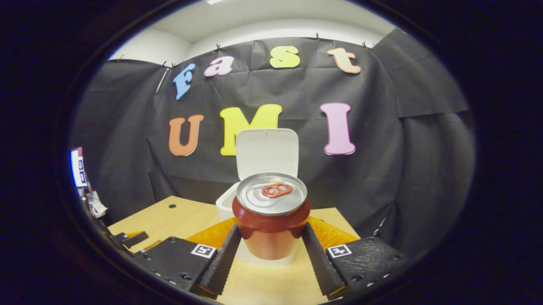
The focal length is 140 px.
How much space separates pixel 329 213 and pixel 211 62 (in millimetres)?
1390

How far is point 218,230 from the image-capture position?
0.100 m

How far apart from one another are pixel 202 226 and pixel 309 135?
743 millimetres

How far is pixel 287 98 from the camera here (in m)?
0.678

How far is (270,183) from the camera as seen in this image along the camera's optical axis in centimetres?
11.3

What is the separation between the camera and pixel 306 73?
2.136 feet

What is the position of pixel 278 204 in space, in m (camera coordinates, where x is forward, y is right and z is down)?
(0.093, 0.004, 0.040)

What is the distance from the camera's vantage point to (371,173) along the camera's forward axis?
61.2 centimetres

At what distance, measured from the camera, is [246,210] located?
0.308ft

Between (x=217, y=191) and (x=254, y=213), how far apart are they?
0.753 m

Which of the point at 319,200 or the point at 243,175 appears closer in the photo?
the point at 243,175

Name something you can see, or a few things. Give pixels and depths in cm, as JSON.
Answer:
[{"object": "can", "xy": [272, 220], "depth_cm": 8.8}, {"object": "bin", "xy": [227, 203], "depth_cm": 30.2}]

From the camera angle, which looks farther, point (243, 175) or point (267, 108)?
point (267, 108)

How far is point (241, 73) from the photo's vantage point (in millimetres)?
702

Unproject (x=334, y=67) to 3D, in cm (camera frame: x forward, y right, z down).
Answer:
(59.3, 37.6, -61.8)

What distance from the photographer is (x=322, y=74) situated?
623 millimetres

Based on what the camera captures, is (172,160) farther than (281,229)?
Yes

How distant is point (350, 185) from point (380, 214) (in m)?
0.375
